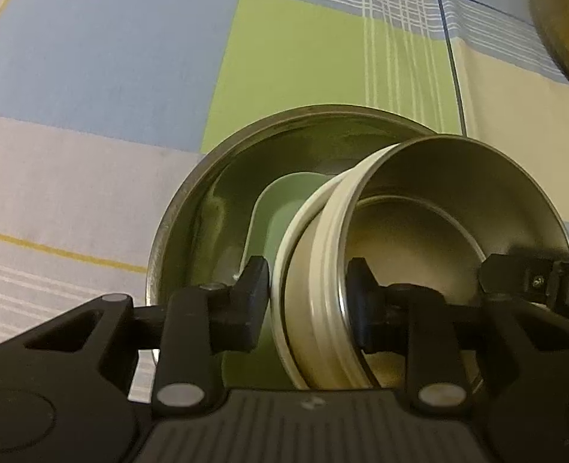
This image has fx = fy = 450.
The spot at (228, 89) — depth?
27.0 cm from the camera.

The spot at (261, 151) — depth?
22.7 cm from the camera.

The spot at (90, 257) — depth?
21.8 cm from the camera.

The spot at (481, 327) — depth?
9.2 cm from the camera.

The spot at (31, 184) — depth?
22.1 cm from the camera.

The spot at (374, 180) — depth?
18.0 cm from the camera.

